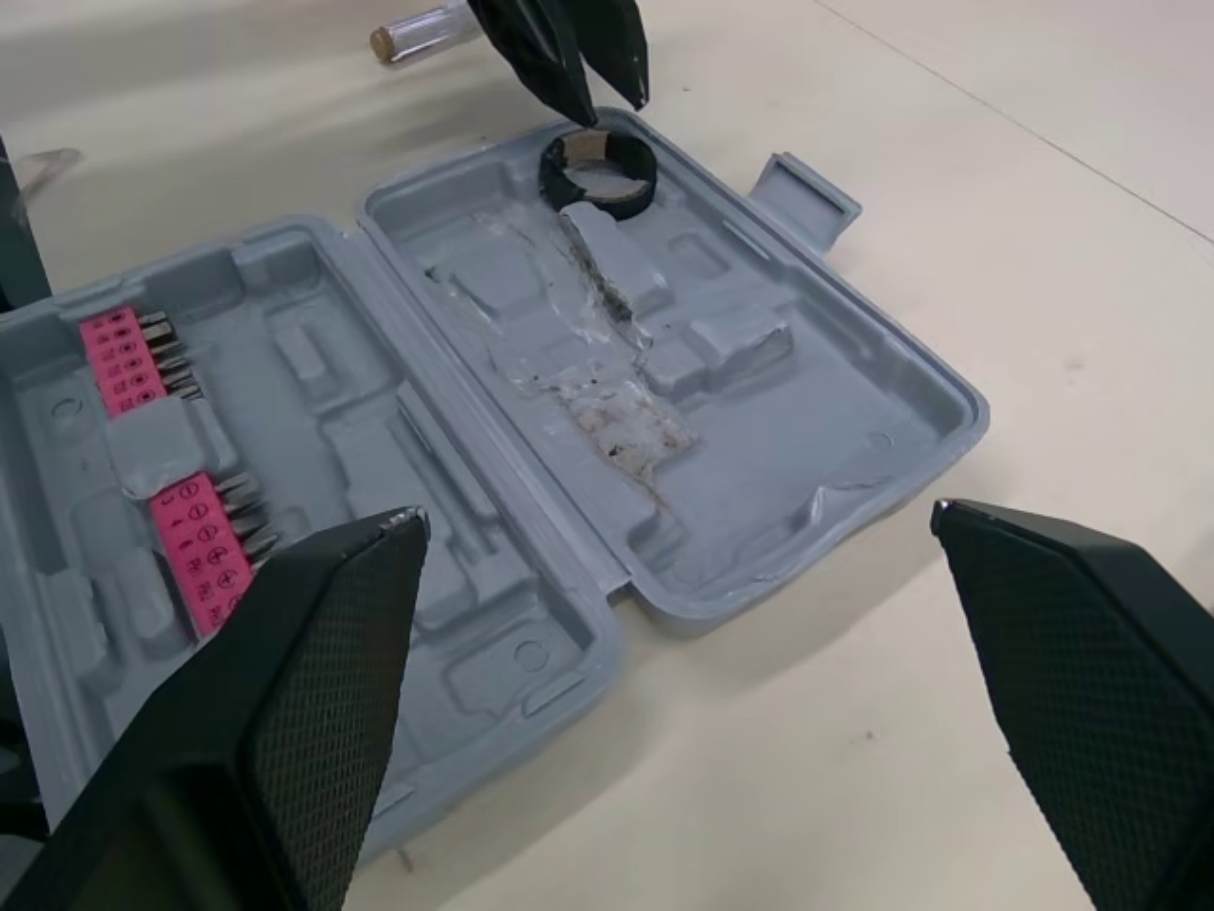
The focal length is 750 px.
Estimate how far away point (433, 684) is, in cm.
17.8
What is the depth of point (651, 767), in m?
0.18
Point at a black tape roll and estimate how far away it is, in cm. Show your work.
Location: (588, 147)
Endpoints: (541, 164), (656, 181)
Size in pixels = √((656 - 541)² + (181 - 164)²) = 116 px
Physical size ≈ 4.4 cm
Depth = focal length · physical size / size in pixels = 750 · 4.4 / 116 = 28.4 cm
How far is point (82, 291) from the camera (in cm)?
23.5
